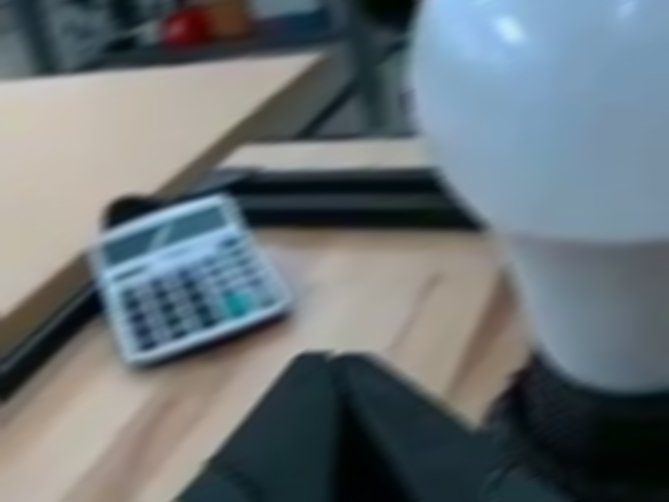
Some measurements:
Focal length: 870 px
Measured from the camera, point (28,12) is 9.8 feet away.
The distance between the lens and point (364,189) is 2.5 feet.
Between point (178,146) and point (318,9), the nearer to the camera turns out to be point (178,146).
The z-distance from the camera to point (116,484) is 1.6 feet.
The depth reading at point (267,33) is 9.9 feet.
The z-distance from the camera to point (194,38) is 10.4 feet.
